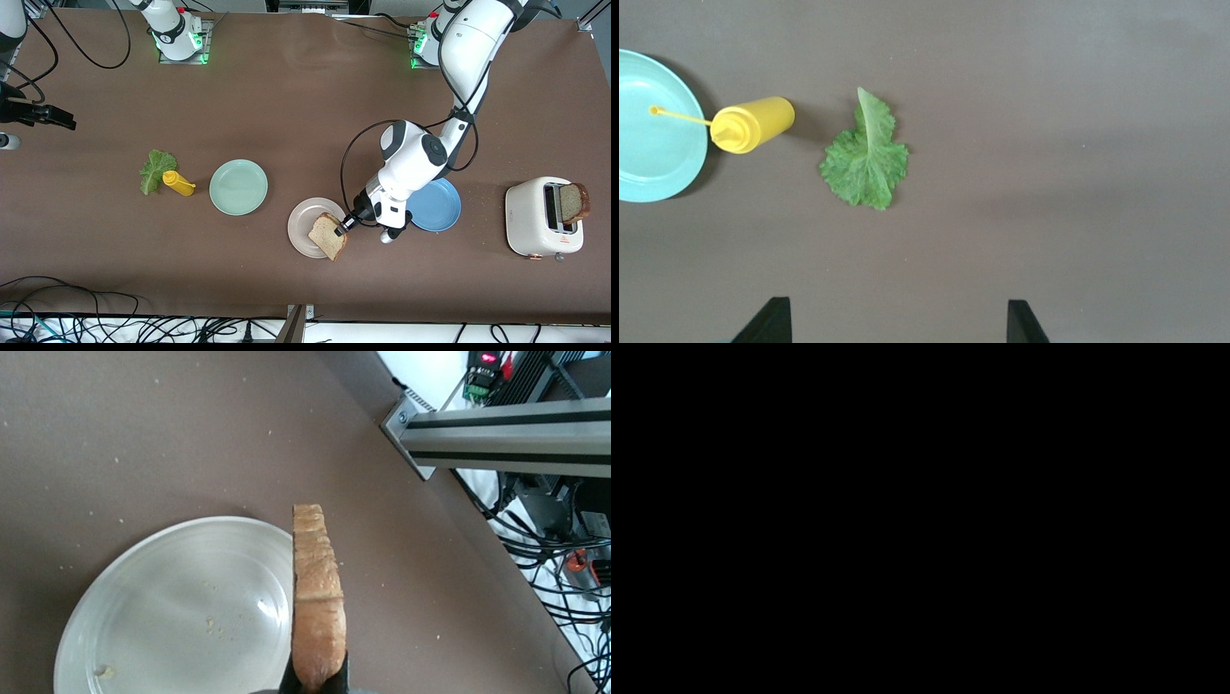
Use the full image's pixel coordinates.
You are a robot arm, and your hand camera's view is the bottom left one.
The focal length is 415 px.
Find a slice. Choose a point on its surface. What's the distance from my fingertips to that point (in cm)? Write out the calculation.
Where the fingertips would meet: at (317, 673), depth ≈ 16.4 cm
Slice: at (317, 609), depth ≈ 13.8 cm
Ahead = object depth - fingertip depth = 13.8 - 16.4 = -2.6 cm
Right of the fingertips ≈ 0.2 cm
Down from the fingertips ≈ -3.2 cm
Total distance = √(ahead² + right² + down²) = √((-2.6)² + 0.2² + (-3.2)²) = 4.1 cm
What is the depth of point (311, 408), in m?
0.35
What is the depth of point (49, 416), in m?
0.25
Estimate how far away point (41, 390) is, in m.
0.24
